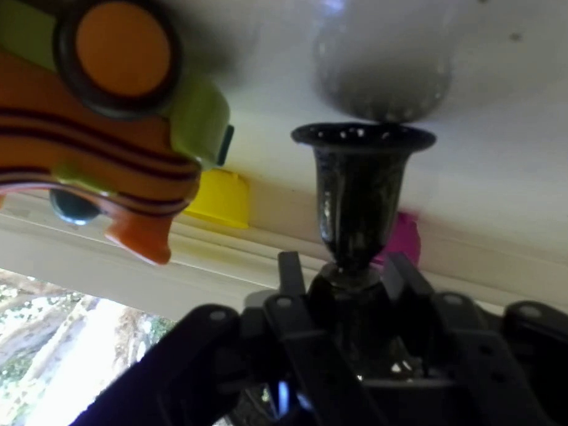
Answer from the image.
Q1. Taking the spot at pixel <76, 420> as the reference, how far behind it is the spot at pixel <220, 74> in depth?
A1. Approximately 0.064 m.

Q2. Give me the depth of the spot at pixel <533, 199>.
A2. I'd estimate 0.204 m.

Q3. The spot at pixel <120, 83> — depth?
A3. Estimated at 0.103 m.

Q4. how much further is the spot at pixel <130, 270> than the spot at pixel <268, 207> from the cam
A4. The spot at pixel <130, 270> is 0.063 m farther back.

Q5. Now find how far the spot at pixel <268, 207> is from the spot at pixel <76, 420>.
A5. Around 0.280 m, point to point.

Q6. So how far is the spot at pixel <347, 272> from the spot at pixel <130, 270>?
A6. About 0.313 m, straight-line.

